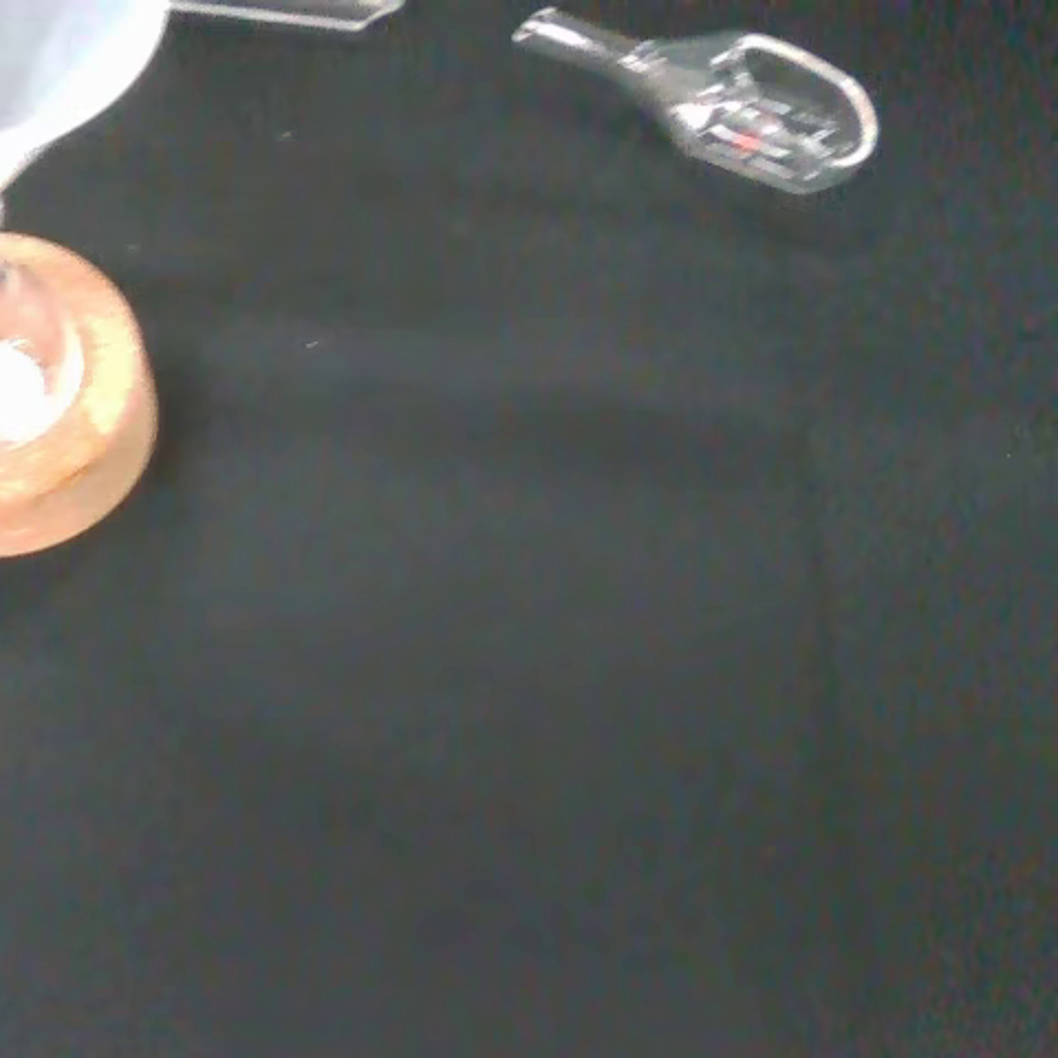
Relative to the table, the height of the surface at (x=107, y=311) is 3.1 centimeters.
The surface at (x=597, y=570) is 0.0 centimeters above the table.
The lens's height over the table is 31.5 centimeters.
